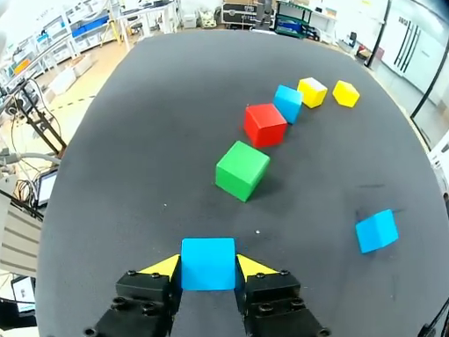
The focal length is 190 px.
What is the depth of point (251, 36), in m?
0.339
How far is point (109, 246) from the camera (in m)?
0.130
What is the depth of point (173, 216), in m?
0.143
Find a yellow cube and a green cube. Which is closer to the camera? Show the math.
Yellow cube: pixel (344, 92), depth ≈ 20.3 cm
Green cube: pixel (241, 169), depth ≈ 12.9 cm
Depths: 12.9 < 20.3
Answer: green cube
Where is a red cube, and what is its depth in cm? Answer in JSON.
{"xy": [264, 123], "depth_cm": 15.1}
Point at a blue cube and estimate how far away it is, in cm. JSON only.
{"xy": [207, 258], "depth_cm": 9.6}
